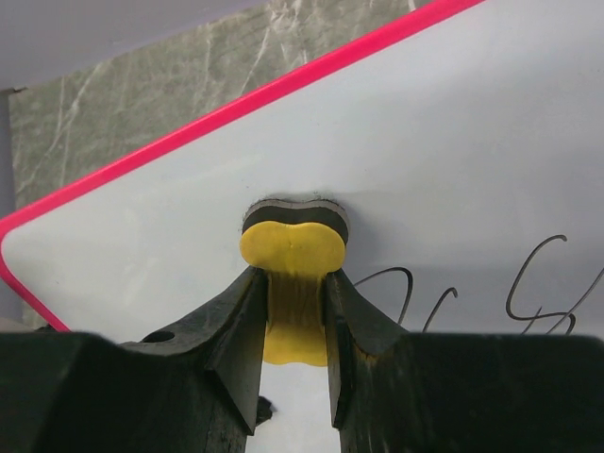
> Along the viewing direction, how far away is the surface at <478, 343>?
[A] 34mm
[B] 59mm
[A]
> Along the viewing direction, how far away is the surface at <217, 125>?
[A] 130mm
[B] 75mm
[A]
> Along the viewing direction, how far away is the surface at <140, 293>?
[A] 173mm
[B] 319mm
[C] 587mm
[A]
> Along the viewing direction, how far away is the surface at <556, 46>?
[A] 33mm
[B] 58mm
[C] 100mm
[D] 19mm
[C]
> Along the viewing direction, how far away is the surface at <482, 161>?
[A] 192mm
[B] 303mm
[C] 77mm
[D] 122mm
[D]
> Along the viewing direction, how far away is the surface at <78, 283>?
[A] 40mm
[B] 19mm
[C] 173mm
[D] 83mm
[C]
